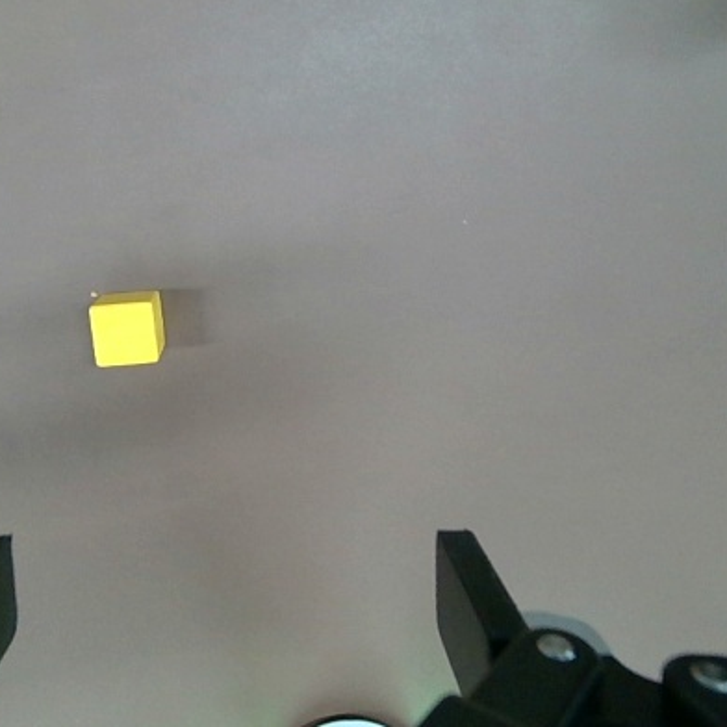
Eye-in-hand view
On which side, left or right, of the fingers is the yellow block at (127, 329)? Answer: Left
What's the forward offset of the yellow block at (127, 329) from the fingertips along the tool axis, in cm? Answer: 38.8 cm
